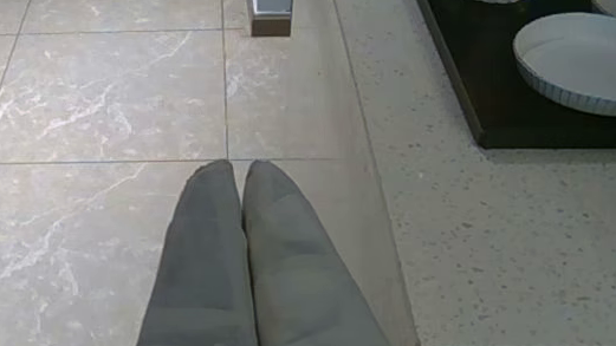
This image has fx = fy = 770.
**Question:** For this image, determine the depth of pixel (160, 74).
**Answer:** Close to 2.166 m.

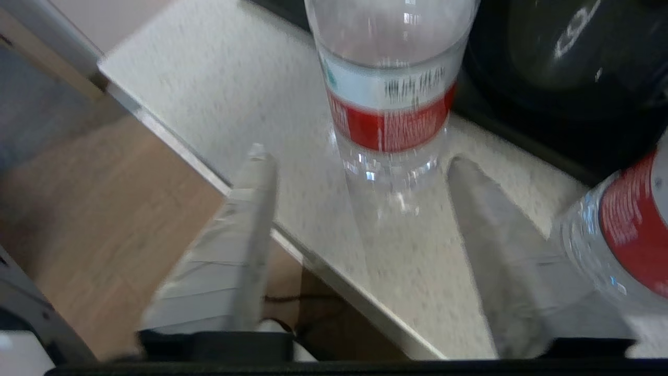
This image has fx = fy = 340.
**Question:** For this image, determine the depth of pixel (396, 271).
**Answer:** Close to 0.211 m.

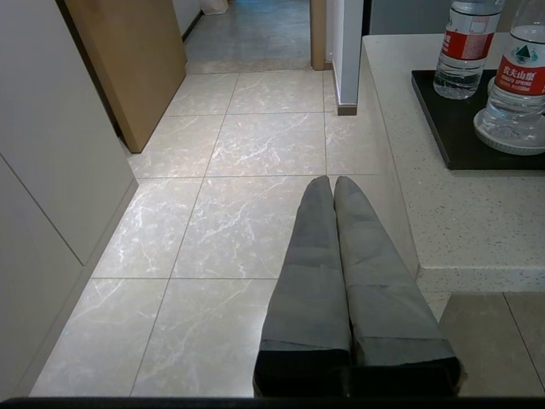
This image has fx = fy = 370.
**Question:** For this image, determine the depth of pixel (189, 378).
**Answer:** Close to 1.137 m.

